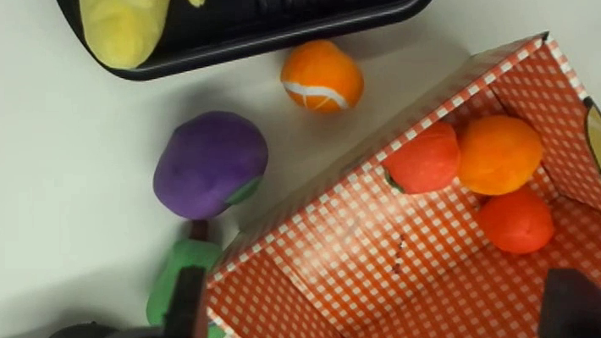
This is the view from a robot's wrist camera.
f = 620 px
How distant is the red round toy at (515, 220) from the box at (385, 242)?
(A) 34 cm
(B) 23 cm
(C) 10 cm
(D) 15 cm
(C) 10 cm
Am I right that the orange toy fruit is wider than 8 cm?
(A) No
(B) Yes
(A) No
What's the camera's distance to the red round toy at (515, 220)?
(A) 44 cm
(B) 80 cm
(A) 44 cm
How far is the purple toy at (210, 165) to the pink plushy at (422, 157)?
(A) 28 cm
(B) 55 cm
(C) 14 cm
(C) 14 cm
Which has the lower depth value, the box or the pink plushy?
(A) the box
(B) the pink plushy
(B) the pink plushy
